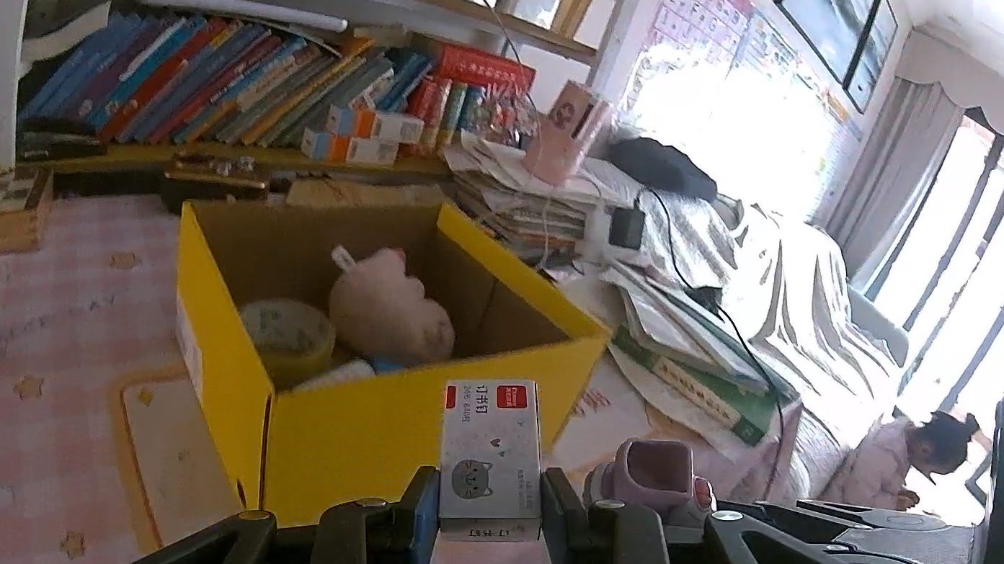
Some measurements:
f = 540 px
If you use the soft pink toy as a reference, is the pink table cloth at <39, 450> on the left or the right in the photo?
left
To reach where the soft pink toy sits, must the yellow box at <392, 421> move closer to the camera or farther from the camera?
farther
Starting at the yellow box at <392, 421> in the picture, would you move down or up to reach the soft pink toy?
up
When the little staple box at <491, 450> is moved to the pink table cloth at <39, 450>, does it go right or left in the photo?
left
What depth direction, closer to the camera or farther from it, takes the little staple box at <491, 450> to the yellow box at <392, 421>?
farther
If the little staple box at <491, 450> were pushed to the pink table cloth at <39, 450>, would it move closer to the viewer or farther from the viewer?
farther
